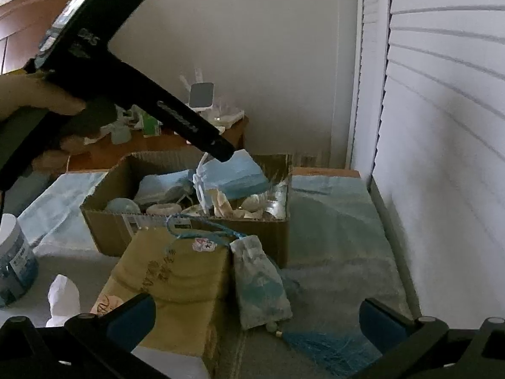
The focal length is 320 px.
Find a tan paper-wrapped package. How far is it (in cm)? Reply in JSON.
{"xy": [171, 273], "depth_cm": 23.8}
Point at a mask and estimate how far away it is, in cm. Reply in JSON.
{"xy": [239, 175], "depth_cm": 35.0}
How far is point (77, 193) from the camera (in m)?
0.481
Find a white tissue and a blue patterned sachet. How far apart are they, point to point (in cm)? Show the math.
White tissue: pixel (63, 298), depth ≈ 24.8 cm
Blue patterned sachet: pixel (261, 281), depth ≈ 25.9 cm
Difference in the image plane ≈ 18.4 cm
Depth difference = 25.9 − 24.8 = 1.1 cm
Straight-line distance = √(difference in the image plane² + depth difference²) = √(18.4² + 1.1²) = 18.4 cm
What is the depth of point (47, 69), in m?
0.154
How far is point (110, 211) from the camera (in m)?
0.337
